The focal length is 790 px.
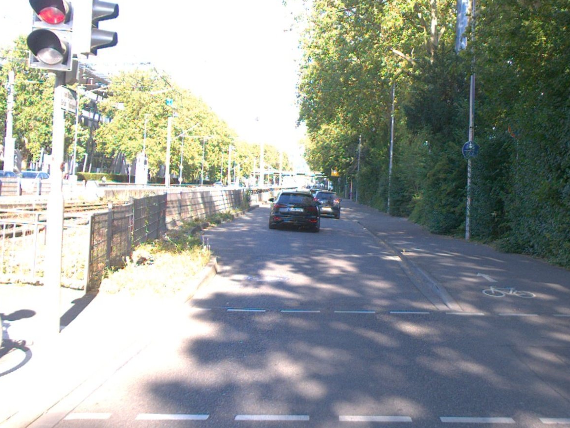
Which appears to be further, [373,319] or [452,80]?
[452,80]

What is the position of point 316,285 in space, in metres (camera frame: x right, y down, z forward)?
(0.52, 1.11, 12.96)

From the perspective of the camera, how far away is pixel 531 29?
17333mm

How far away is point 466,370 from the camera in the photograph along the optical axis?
672 centimetres

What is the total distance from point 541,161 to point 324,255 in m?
5.53

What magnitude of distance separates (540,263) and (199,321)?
30.8 ft

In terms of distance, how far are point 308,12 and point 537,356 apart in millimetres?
35408

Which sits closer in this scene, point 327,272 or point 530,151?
point 327,272

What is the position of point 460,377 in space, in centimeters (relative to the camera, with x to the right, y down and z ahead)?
(145, 128, 648)

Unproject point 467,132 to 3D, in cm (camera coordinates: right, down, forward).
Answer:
(641, -269, 2727)

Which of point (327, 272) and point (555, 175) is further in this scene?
point (555, 175)

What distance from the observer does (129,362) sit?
7.16 m

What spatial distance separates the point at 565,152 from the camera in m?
15.7

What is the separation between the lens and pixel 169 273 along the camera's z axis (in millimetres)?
12923

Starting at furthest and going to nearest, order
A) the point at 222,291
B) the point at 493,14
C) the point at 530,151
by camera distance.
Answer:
the point at 493,14, the point at 530,151, the point at 222,291

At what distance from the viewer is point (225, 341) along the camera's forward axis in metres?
7.98

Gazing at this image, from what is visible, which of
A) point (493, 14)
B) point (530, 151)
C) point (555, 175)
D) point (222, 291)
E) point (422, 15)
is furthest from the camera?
point (422, 15)

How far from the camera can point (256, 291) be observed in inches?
475

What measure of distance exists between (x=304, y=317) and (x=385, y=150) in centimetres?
4892

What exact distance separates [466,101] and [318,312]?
22.0 m

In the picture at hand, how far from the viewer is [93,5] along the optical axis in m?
7.68

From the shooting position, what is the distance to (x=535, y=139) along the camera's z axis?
17329 mm

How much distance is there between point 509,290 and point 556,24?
5692mm
